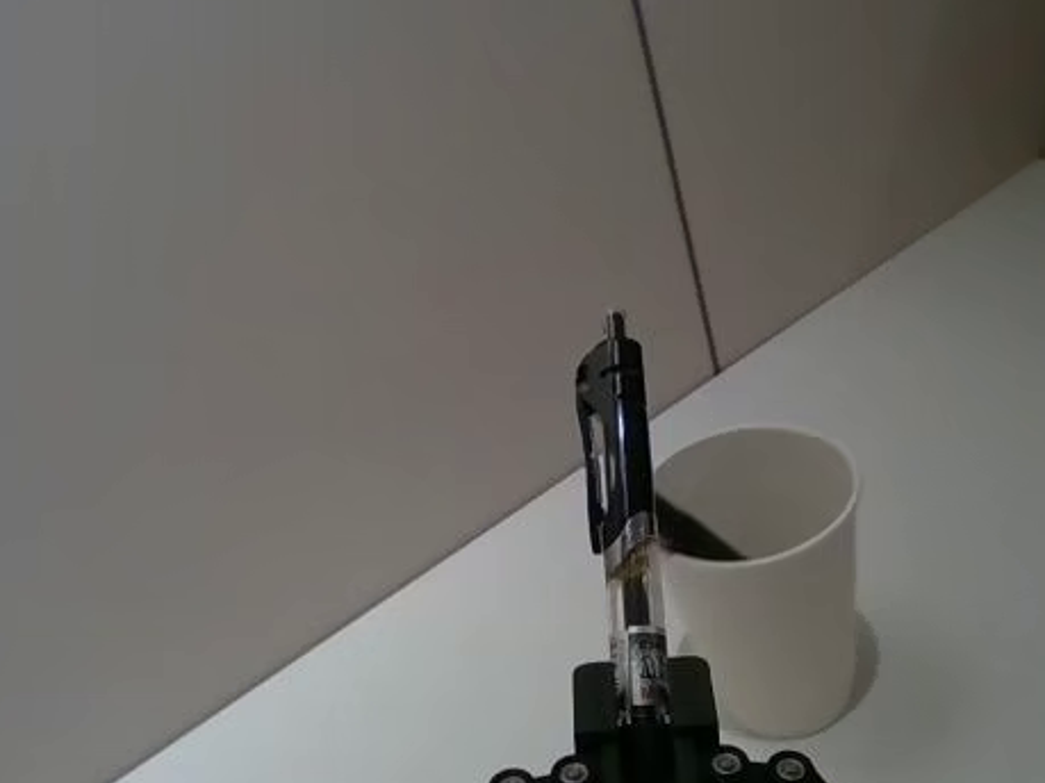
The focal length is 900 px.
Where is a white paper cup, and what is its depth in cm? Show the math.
Pixel: (775, 490)
Opposite edges: (756, 429), (756, 734)
Size in pixels = 734 − 429 = 305 px
Actual size ≈ 12.6 cm
Distance = focal length × actual size ÷ size in pixels = 900 × 12.6 ÷ 305 = 37.2 cm
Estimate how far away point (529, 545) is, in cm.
52.6
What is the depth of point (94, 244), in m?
0.383
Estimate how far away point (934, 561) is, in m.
0.441
